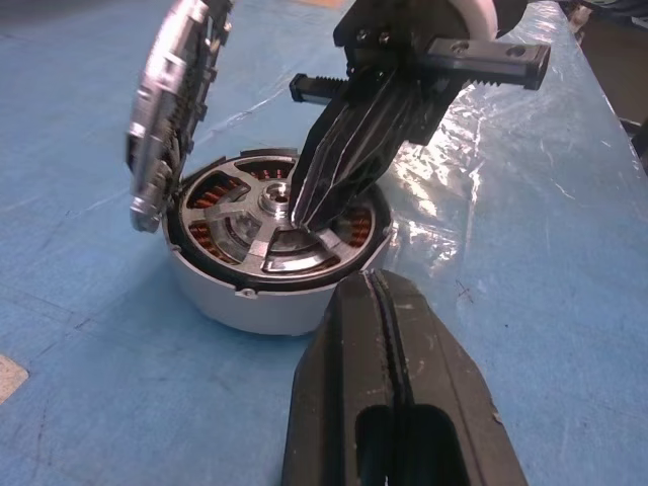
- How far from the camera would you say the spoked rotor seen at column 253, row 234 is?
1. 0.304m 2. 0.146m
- 2. 0.146m
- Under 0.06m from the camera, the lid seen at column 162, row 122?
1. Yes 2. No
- 2. No
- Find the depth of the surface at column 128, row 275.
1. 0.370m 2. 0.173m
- 2. 0.173m
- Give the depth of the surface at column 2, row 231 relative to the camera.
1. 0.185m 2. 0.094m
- 1. 0.185m
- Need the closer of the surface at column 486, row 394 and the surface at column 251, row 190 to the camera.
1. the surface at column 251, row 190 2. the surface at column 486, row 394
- 2. the surface at column 486, row 394
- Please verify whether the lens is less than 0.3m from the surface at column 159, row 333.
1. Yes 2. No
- 1. Yes
